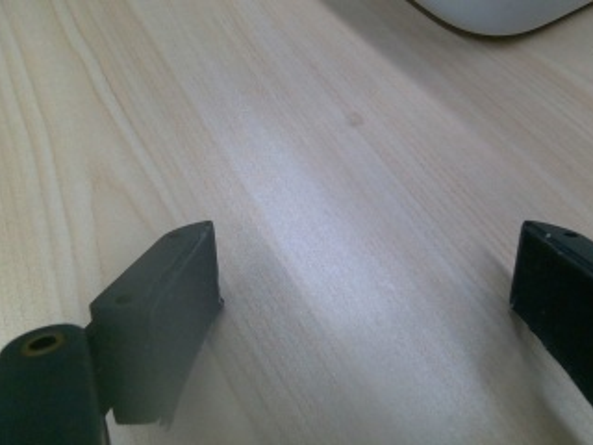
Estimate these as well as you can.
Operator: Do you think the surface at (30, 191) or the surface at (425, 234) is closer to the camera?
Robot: surface at (425, 234)
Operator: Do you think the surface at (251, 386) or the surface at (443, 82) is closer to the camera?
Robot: surface at (251, 386)
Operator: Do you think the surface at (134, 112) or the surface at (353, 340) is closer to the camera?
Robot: surface at (353, 340)
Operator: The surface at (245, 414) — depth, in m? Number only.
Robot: 0.096
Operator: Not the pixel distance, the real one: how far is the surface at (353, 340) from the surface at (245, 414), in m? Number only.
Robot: 0.031
